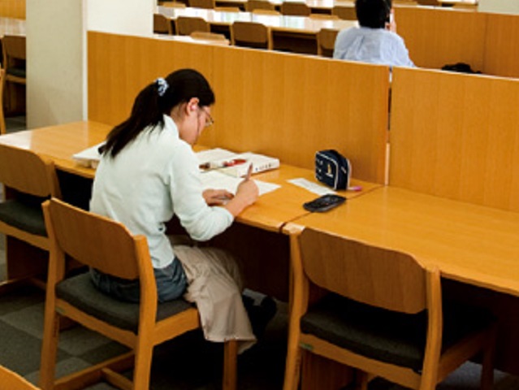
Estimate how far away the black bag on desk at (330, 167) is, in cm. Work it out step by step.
Opposite edges: (333, 149), (333, 189)
Actual size: about 13.7 cm
Apparent size = 189 - 149 = 40 px
Focal length: about 950 px
Depth = focal length * actual size / apparent size = 950 * 13.7 / 40 = 325.4 cm
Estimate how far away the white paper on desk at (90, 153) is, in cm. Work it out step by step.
Opposite edges: (72, 156), (105, 142)
Actual size: about 13.0 cm
Apparent size = sqrt((105 - 72)^2 + (156 - 142)^2) = 36 px
Depth = focal length * actual size / apparent size = 950 * 13.0 / 36 = 343.1 cm
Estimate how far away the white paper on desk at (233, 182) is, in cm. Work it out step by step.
Opposite edges: (200, 175), (279, 188)
Actual size: about 27.3 cm
Apparent size = sqrt((279 - 200)^2 + (188 - 175)^2) = 80 px
Depth = focal length * actual size / apparent size = 950 * 27.3 / 80 = 324.2 cm
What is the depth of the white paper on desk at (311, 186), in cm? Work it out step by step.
Opposite edges: (288, 180), (336, 192)
Actual size: about 17.0 cm
Apparent size = sqrt((336 - 288)^2 + (192 - 180)^2) = 49 px
Depth = focal length * actual size / apparent size = 950 * 17.0 / 49 = 329.6 cm
